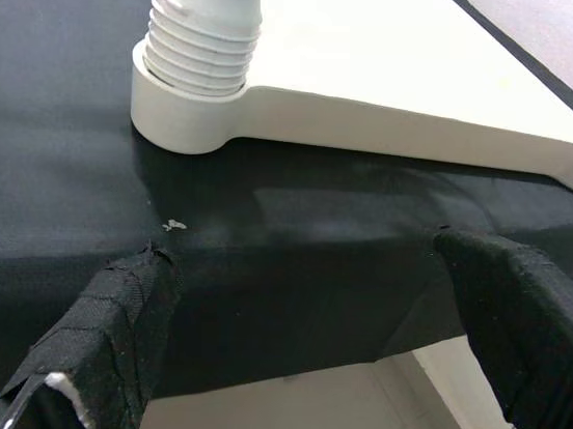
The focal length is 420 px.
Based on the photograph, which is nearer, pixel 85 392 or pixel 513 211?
pixel 85 392

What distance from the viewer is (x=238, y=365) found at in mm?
235

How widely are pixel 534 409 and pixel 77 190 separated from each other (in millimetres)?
175

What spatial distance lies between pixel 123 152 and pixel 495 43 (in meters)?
0.436

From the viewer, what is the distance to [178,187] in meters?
0.200

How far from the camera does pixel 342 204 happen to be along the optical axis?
0.769ft

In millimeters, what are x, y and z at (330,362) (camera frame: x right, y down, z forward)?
(29, 97, 275)

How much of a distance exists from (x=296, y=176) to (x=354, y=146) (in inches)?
2.32

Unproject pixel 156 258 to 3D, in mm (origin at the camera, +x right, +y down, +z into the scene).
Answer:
(-28, 10, 92)

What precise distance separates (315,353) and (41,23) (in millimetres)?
259

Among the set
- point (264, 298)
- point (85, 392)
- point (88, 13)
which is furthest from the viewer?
point (88, 13)

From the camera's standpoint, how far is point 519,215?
0.297m

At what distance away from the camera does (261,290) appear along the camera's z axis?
205 mm

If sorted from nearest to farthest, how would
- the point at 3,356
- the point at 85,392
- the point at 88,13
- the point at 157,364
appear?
the point at 85,392, the point at 157,364, the point at 3,356, the point at 88,13

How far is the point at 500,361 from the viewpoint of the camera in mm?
80

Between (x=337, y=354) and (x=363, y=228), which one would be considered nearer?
(x=363, y=228)

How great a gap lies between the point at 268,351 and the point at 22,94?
0.184 metres

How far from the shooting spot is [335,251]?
21.6cm

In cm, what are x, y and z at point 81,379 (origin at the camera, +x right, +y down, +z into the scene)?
(-3.0, 2.4, 6.1)

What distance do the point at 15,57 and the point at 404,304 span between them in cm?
26.3

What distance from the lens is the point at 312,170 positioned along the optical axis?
0.245m

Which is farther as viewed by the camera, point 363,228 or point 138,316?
point 363,228

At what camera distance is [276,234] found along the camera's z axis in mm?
203
